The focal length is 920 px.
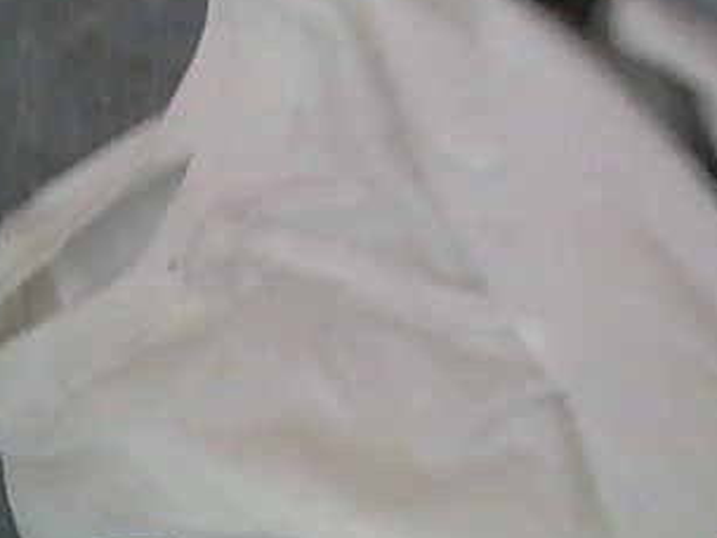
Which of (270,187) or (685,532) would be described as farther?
(270,187)

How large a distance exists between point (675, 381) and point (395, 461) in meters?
0.083

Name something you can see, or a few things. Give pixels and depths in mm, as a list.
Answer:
- cloth (387,392): 252 mm

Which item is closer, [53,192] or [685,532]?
[685,532]

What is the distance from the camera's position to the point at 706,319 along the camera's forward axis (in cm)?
19.4

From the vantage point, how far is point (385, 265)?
0.261 m

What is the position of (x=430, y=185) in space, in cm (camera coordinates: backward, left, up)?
(-23.8, -1.9, 2.2)

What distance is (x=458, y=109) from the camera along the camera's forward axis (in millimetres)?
224

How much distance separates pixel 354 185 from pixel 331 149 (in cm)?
1.3

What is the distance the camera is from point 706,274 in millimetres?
196

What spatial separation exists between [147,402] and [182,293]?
3.6 cm

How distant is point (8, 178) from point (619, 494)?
0.264m

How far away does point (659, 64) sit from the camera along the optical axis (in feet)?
0.663

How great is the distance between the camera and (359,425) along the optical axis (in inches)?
10.05

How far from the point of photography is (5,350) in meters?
0.326

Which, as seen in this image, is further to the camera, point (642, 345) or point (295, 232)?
point (295, 232)

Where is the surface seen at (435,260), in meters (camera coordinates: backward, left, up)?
(-0.251, -0.021, 0.002)

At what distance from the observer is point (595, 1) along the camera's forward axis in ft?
0.685
